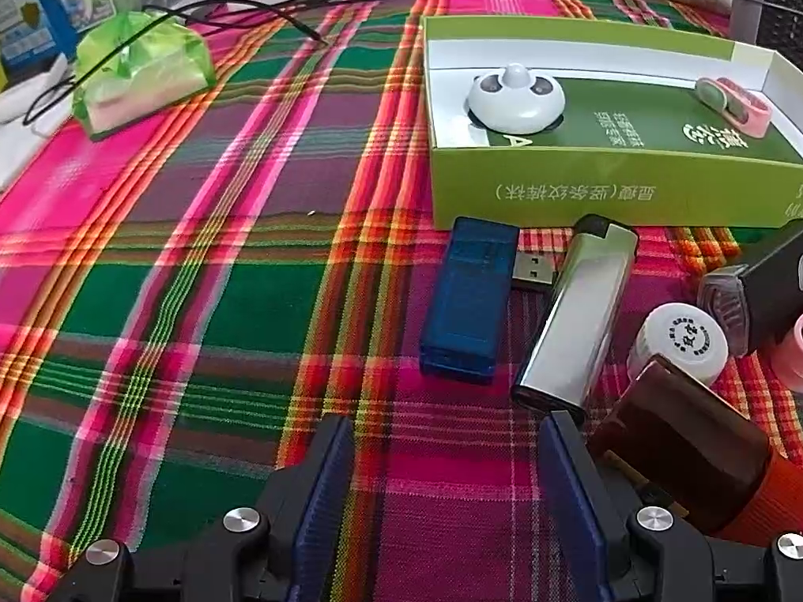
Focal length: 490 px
**In which direction, leftward or rightward from the camera, would a sideways sweep of the silver lighter bring it into contact with the green tissue pack?**
Leftward

**With x increasing rightward in the image, would sorting the list [the silver lighter, the green tissue pack] by ascending x leave it unchanged?**
No

**For the white round gadget and the white jar to be equally far from the camera by moving only the white round gadget, should the white round gadget go away from the camera or toward the camera?**
Toward the camera

**When a scanner sweeps this picture from top to bottom, does it reach the pink clip later than the silver lighter?**
No

**If this shot were displayed mirrored, like a selfie preview, is the white round gadget on the right or left of the pink clip?**
Right

**To slide the white round gadget away from the white jar, which way should I push it, right or left, from the camera's view?**
Left

